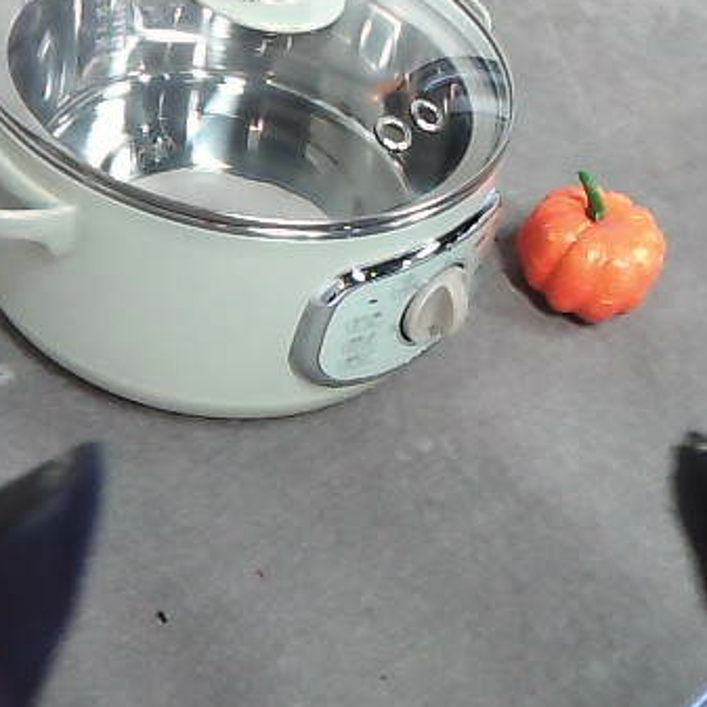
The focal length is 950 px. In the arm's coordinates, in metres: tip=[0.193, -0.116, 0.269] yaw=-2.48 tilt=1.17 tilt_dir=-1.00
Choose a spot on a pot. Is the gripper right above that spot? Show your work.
Pot: pixel (187, 288)
Going straight down, the gripper lands: below the picture
Error right in the picture ≈ -0.045 m
Error up in the picture ≈ 0.181 m
Picture right, in the arm's axes = (cos(yaw), sin(yaw)) = (cos(-2.48), sin(-2.48)) = (-0.789, -0.614)
Picture up, in the arm's axes = (-sin(yaw), cos(yaw)) = (0.614, -0.789)
Move = error right × picture right + error up × picture up = -0.045 × (-0.789, -0.614) + 0.181 × (0.614, -0.789) = (0.147, -0.115) m
New position = tip + move = (0.193, -0.116) + (0.147, -0.115) = (0.340, -0.231) m
Distance to move = √(0.147² + (-0.115)²) = 0.187 m
Lined up (within 0.02 m)? 0.187 ≥ 0.02, so no
